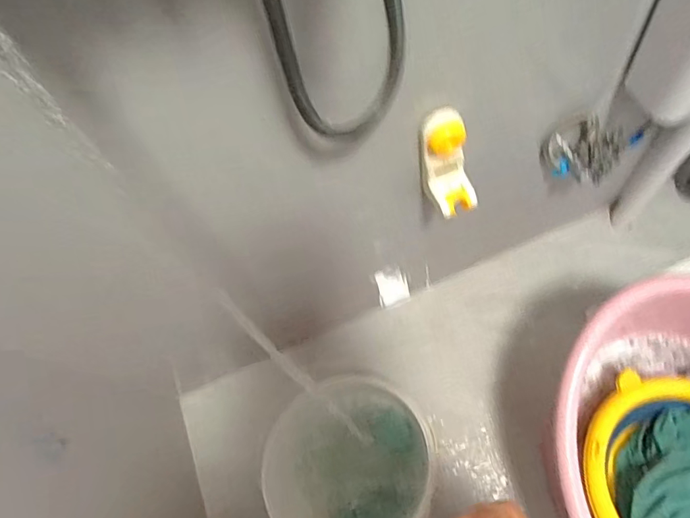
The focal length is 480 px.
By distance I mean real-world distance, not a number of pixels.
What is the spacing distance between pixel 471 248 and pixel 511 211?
0.391ft

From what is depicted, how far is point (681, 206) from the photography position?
98.9 centimetres

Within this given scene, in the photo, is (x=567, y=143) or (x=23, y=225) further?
(x=567, y=143)

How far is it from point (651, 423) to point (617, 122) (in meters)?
0.473

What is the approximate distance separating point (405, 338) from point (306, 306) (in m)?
0.225

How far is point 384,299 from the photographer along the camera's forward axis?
105.0 cm

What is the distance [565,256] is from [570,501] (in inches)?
23.45

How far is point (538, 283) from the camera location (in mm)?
1032

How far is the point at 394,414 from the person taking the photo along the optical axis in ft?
2.824

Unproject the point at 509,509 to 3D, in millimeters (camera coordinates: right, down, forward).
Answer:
(138, 208, 390)

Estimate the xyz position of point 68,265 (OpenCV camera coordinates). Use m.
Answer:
(-0.327, 0.007, 0.651)

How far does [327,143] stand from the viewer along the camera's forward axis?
1.869 feet

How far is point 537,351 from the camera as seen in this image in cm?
100.7

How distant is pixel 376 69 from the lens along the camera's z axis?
49.8cm

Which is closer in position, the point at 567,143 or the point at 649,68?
the point at 649,68

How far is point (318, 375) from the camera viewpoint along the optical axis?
1.037 meters

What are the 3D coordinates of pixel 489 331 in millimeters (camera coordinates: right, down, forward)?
(323, 161, 1031)

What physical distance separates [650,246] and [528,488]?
62.4cm

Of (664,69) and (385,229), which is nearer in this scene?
(664,69)

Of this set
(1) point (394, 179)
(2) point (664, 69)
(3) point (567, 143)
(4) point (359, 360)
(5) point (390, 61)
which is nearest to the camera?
(5) point (390, 61)

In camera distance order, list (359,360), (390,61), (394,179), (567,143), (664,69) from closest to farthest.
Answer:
(390,61) → (664,69) → (567,143) → (394,179) → (359,360)

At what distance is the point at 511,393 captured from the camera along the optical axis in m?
0.990

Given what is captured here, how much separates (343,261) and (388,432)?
0.347 m
